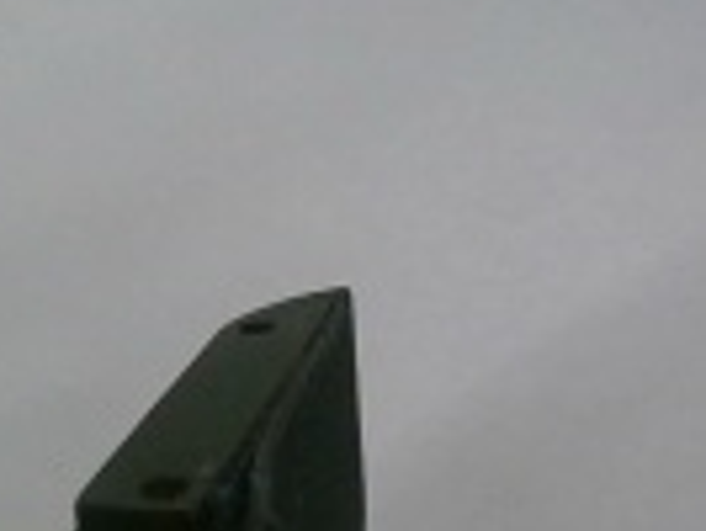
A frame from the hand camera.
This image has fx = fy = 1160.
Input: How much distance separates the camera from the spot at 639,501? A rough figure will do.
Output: around 18 centimeters
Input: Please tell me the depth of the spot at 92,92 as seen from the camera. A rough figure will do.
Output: around 22 centimeters
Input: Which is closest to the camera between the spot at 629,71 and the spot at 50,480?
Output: the spot at 50,480
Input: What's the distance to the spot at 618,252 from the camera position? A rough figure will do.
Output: around 21 centimeters
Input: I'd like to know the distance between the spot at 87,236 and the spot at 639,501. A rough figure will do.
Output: around 10 centimeters
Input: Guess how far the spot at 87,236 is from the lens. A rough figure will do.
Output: around 20 centimeters
